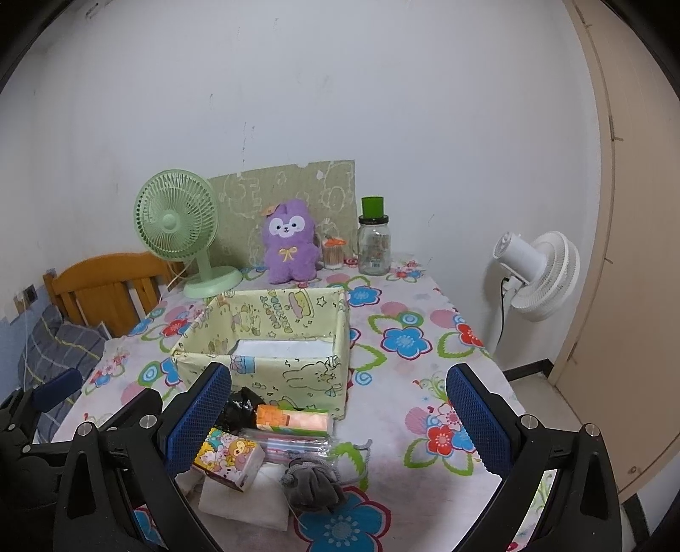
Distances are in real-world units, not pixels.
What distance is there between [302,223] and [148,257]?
532 mm

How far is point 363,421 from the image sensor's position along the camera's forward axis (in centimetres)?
27.3

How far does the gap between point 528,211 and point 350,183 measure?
2.063ft

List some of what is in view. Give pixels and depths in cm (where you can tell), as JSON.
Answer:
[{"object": "clear pencil pouch", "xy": [293, 444]}, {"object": "cartoon tissue pack", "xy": [230, 459], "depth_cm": 18.5}, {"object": "purple plush", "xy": [290, 242], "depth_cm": 61.1}, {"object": "white floor fan", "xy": [537, 272], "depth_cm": 57.8}, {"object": "green desk fan", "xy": [181, 238], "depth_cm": 48.8}, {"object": "yellow cartoon-print box", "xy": [272, 340], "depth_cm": 40.0}]

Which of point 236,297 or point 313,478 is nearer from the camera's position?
point 313,478

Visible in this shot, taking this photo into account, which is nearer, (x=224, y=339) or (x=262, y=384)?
(x=262, y=384)

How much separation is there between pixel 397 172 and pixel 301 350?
54.2cm

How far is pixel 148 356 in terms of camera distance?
0.384 m

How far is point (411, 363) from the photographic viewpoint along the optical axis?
35.0cm

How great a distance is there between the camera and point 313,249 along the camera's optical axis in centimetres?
63.2

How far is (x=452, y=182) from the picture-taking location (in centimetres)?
66.6

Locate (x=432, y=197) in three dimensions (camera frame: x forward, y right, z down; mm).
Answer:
(687, 274, -269)

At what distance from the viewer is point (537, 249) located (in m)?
0.608

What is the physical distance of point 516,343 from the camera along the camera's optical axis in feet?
3.146

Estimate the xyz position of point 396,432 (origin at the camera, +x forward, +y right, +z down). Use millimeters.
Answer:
(254, 64, 156)

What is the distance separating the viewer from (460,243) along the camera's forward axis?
74.9cm

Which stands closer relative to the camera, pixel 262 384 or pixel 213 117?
pixel 262 384

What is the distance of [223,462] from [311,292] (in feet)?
0.814
